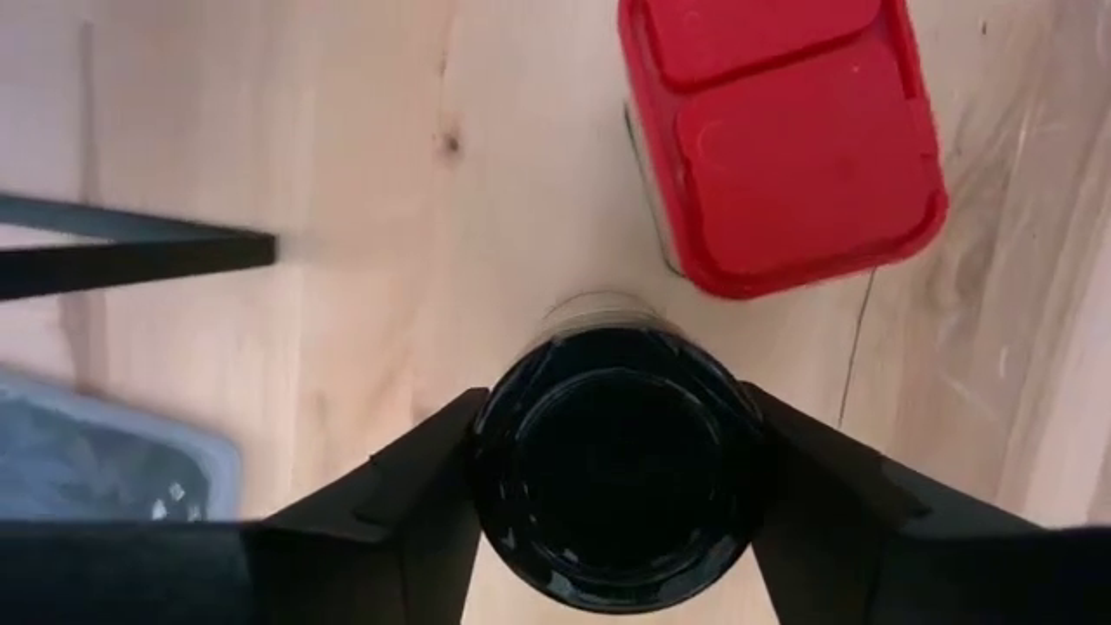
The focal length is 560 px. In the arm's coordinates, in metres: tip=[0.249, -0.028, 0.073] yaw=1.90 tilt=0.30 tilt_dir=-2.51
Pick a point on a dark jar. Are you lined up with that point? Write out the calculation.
Dark jar: at (618, 460)
Spot straight below the gripper: (611, 416)
Error right in the image ≈ 0.001 m
Error up in the image ≈ 0.000 m
Image right, in the arm's axes = (cos(yaw), sin(yaw)) = (cos(1.90), sin(1.90)) = (-0.323, 0.946)
Image up, in the arm's axes = (-sin(yaw), cos(yaw)) = (-0.946, -0.323)
Move = error right × image right + error up × image up = 0.001 × (-0.323, 0.946) + 0.000 × (-0.946, -0.323) = (0.000, 0.001) m
Target = tip + move = (0.249, -0.028) + (0.000, 0.001) = (0.249, -0.027) m
Length of the move = √(0.000² + 0.001²) = 0.001 m
Lined up (within 0.02 m)? 0.001 < 0.02, so yes
